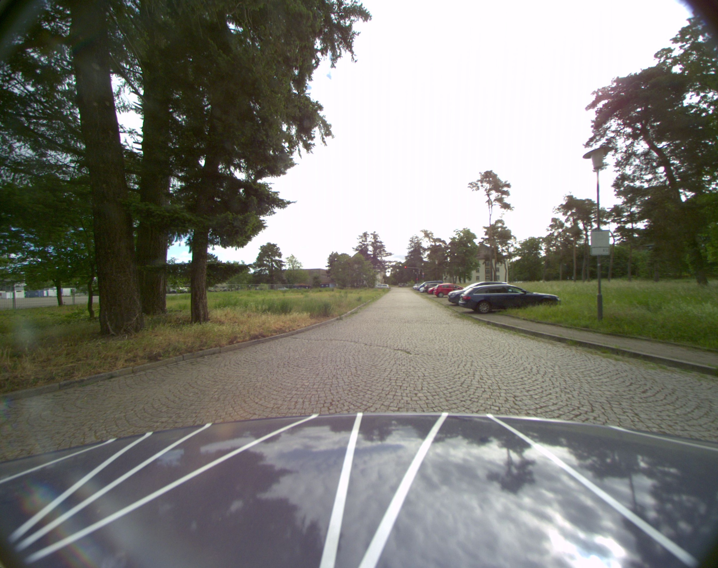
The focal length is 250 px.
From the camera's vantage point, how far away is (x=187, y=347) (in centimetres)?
634

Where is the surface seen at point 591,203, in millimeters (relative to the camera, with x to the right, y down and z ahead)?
(50167, -17936, 54718)

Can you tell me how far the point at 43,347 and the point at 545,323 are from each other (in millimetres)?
13944

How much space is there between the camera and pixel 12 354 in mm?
5300

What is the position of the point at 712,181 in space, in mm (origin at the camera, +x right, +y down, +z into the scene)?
(31611, -9418, 22651)

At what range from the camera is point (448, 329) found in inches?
364

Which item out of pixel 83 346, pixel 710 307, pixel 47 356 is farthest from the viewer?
pixel 710 307

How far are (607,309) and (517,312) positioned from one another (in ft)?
9.68

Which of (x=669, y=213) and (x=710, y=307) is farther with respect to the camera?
(x=669, y=213)

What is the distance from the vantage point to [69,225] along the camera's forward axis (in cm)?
505

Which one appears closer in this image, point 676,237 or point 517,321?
point 517,321

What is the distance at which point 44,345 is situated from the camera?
228 inches

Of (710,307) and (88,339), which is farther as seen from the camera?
(710,307)

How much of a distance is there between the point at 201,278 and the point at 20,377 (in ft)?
13.6

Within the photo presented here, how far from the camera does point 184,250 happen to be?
6.90 m

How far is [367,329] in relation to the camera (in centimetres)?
962

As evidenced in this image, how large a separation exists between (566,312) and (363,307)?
38.7ft

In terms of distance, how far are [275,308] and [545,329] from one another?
1200 cm

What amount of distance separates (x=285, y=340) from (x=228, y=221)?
13.2ft

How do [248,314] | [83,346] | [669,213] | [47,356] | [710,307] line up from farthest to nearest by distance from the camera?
[669,213]
[248,314]
[710,307]
[83,346]
[47,356]

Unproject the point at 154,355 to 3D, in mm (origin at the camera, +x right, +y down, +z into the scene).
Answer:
(-4697, 1566, 5764)

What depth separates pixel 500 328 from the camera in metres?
9.15

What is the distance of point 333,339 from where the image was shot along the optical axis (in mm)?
8026
